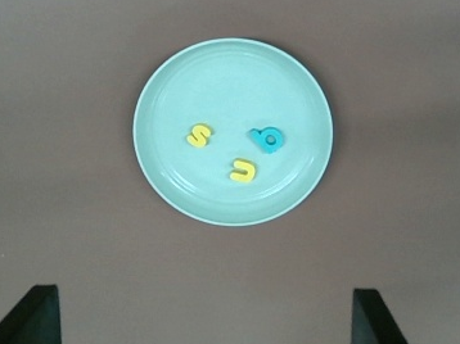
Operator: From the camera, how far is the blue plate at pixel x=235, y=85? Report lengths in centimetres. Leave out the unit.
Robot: 50.2
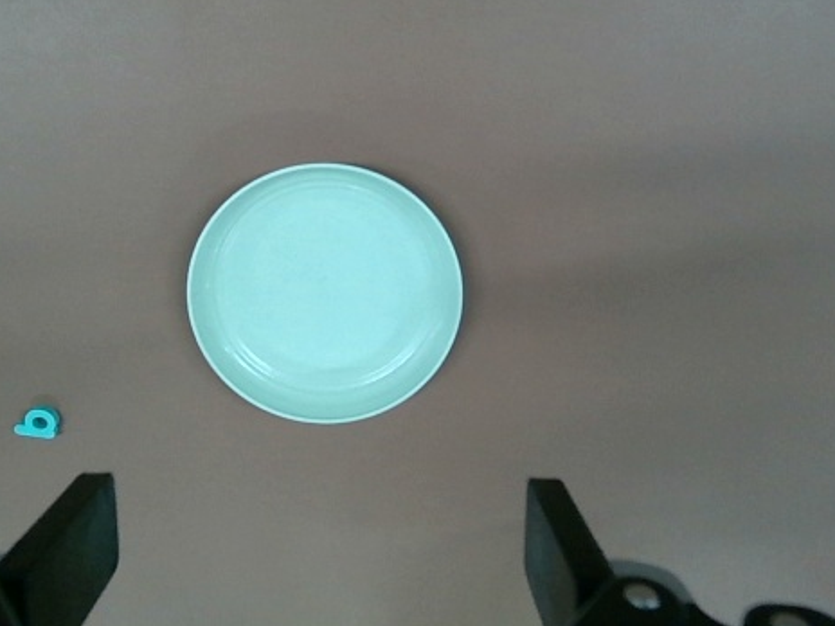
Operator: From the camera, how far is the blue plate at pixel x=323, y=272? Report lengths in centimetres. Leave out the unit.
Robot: 52.1
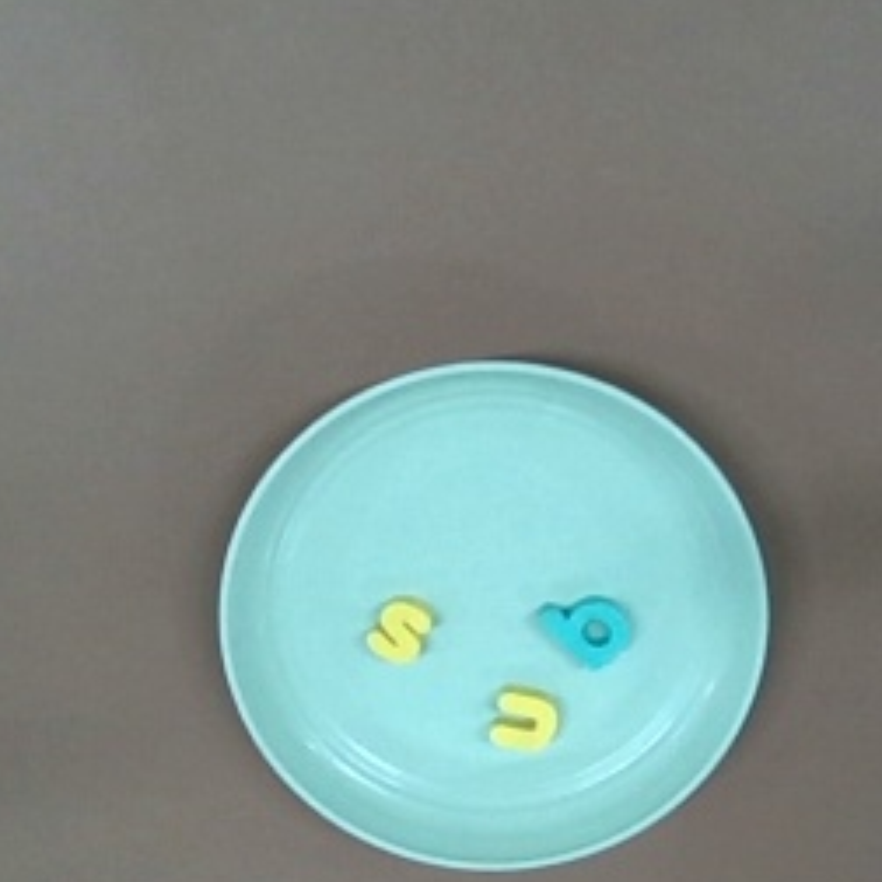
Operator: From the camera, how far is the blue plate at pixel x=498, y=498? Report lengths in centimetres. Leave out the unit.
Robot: 49.7
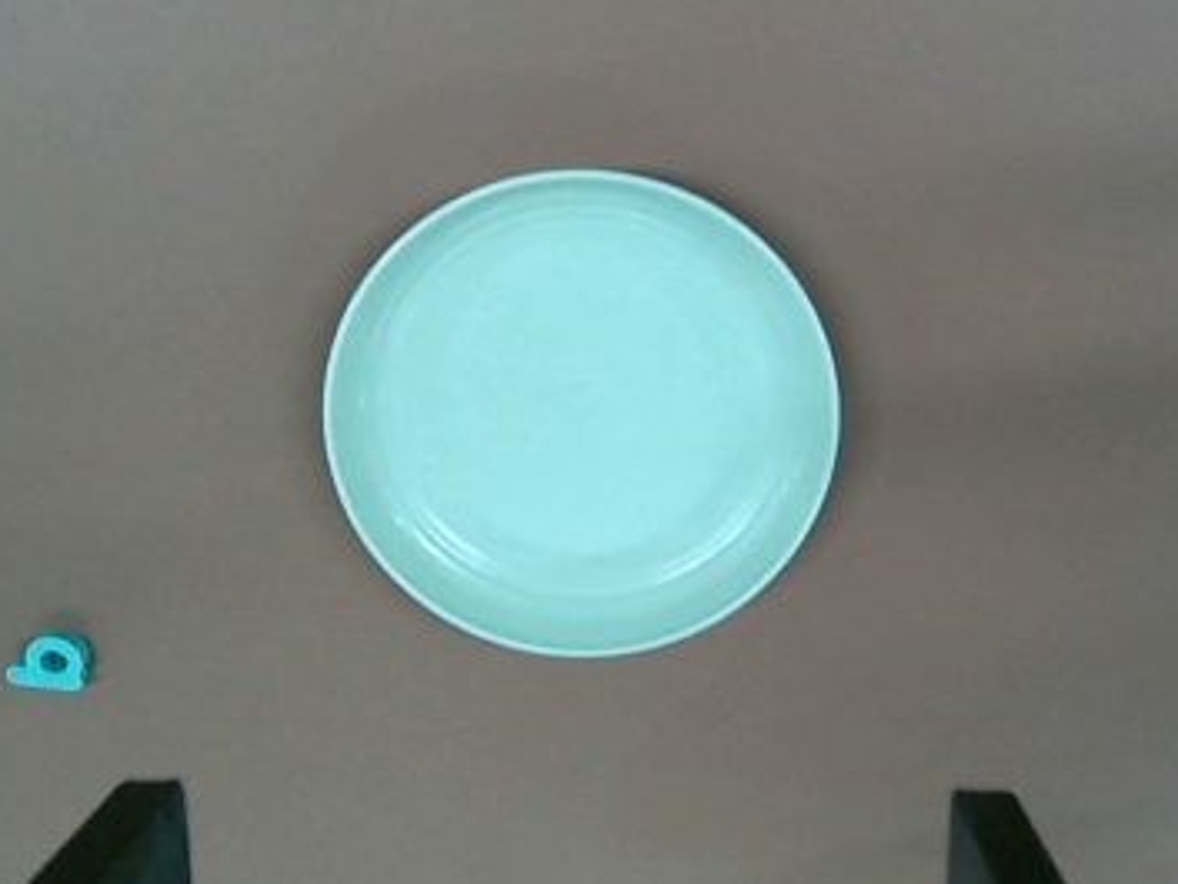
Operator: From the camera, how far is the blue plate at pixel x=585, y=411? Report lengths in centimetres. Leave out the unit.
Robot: 52.0
